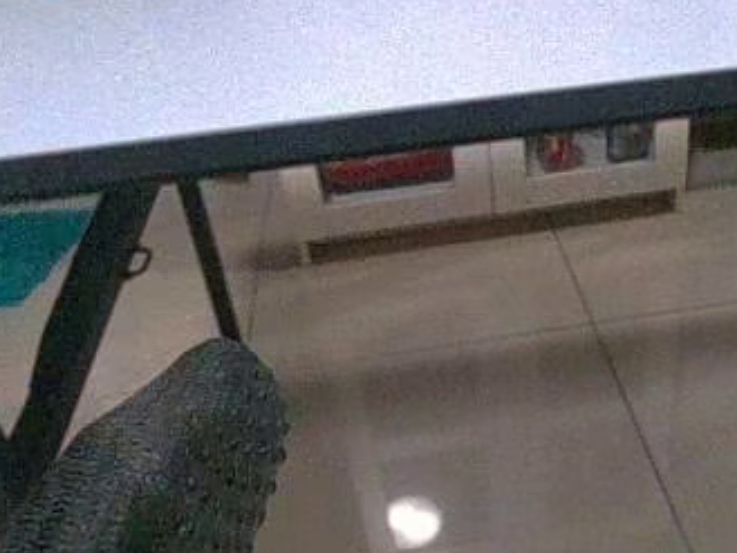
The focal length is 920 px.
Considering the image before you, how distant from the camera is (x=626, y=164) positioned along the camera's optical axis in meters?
1.49

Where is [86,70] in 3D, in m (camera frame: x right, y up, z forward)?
(-0.144, 0.106, 0.503)

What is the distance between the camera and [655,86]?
0.39 metres

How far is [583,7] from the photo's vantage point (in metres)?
0.48

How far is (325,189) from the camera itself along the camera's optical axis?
151.2 cm

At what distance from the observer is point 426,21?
0.49 meters

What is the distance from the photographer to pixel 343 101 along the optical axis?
0.41 metres

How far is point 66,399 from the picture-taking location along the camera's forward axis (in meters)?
0.66

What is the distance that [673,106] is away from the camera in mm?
391

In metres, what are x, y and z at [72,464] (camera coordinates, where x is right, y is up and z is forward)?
(-0.023, -0.015, 0.076)

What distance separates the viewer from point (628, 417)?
1.19 m

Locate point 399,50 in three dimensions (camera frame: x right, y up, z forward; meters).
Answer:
(0.016, 0.111, 0.456)
